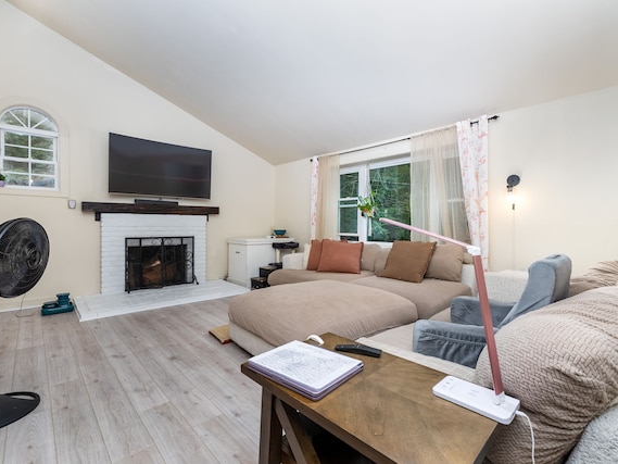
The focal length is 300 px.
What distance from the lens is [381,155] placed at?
410 centimetres

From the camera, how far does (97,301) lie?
382cm

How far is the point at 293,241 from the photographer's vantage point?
5.37m

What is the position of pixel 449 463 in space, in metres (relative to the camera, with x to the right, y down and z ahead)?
(0.26, 0.44, 0.55)

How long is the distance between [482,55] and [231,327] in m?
3.09

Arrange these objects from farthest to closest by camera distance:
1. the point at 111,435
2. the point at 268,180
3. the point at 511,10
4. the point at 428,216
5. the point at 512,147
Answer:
1. the point at 268,180
2. the point at 428,216
3. the point at 512,147
4. the point at 511,10
5. the point at 111,435

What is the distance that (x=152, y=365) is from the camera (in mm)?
2289

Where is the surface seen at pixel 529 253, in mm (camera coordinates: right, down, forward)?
(2183, 215, 2873)

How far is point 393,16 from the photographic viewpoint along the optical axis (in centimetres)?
232

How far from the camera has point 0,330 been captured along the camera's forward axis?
9.74 ft

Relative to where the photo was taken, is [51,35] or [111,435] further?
[51,35]

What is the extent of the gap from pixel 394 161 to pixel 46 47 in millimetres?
4576

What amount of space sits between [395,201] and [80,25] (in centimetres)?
430

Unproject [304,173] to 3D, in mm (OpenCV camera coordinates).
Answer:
(-66, -1018, 5232)

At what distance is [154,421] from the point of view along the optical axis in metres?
1.67

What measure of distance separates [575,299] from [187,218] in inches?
186

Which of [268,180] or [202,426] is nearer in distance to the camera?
[202,426]

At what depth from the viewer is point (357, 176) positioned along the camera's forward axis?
4.59m

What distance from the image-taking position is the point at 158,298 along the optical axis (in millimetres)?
4030

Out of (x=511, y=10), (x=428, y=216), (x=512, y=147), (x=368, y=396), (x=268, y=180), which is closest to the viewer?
(x=368, y=396)

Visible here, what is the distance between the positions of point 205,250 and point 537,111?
15.4 feet

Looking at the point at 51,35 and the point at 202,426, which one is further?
the point at 51,35

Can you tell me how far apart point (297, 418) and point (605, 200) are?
309cm
